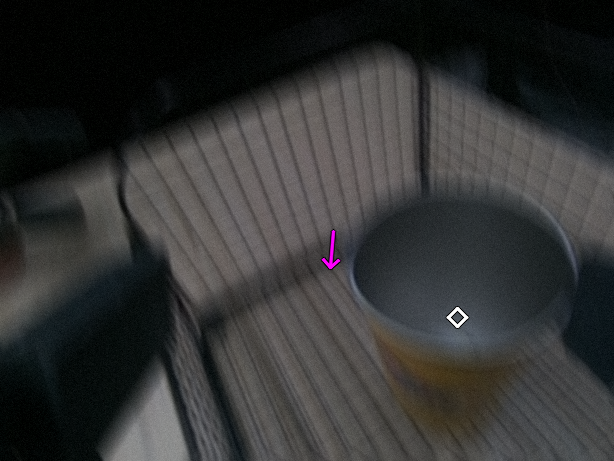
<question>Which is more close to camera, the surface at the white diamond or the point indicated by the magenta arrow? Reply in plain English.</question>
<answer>Closer: the surface at the white diamond</answer>
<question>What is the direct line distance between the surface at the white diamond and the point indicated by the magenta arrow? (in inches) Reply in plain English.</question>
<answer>4.1 inches or so.</answer>
